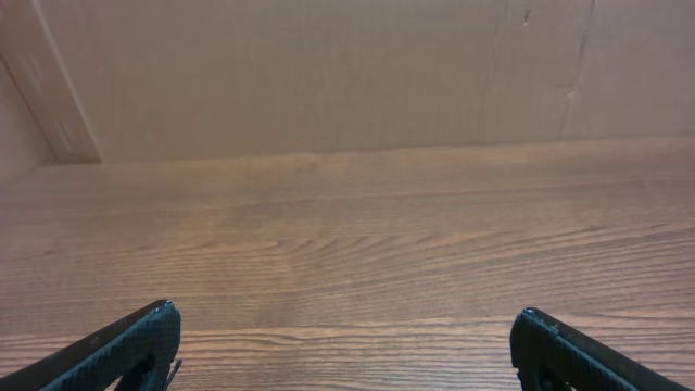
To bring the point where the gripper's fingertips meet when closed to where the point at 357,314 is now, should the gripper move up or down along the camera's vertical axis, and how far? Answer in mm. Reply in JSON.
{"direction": "down", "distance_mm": 70}

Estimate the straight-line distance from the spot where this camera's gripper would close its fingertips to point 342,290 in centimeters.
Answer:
24.8

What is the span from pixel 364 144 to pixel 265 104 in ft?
0.588

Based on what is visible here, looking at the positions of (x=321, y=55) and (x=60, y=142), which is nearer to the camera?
(x=321, y=55)

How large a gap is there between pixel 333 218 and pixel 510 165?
0.302 metres

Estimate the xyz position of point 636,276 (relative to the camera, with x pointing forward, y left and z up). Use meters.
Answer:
(0.337, -0.276, -0.078)

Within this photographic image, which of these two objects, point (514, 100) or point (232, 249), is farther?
point (514, 100)

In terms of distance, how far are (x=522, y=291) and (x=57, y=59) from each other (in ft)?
2.340

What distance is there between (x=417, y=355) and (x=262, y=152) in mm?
451

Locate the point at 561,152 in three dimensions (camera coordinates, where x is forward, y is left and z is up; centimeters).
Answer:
(58.1, -35.1, 7.2)

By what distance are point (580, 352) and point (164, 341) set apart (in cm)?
9.5

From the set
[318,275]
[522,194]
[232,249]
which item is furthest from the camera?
[522,194]

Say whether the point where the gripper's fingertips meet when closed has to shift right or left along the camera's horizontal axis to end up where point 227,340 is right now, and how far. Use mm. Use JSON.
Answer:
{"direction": "left", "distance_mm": 101}

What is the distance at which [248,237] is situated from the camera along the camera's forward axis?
41.5 centimetres

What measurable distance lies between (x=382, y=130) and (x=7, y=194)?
23.27 inches

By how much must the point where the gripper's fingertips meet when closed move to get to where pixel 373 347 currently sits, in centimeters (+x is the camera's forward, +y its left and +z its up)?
(18.6, -1.9, -8.7)

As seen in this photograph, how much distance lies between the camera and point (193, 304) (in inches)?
12.90

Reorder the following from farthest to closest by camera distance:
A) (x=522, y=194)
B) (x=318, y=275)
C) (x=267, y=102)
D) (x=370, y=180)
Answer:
(x=267, y=102), (x=370, y=180), (x=522, y=194), (x=318, y=275)

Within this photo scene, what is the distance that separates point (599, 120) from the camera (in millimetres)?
612

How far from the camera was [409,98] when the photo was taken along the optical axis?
0.582 meters

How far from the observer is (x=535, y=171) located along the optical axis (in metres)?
0.528

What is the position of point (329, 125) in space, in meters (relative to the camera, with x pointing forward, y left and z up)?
(0.600, 0.035, 0.120)

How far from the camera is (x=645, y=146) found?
59.4 centimetres

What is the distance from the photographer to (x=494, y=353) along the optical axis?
0.895 ft

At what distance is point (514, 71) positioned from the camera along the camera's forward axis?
0.568 metres

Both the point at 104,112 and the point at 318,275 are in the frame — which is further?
the point at 104,112

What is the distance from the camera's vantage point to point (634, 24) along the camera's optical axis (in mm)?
540
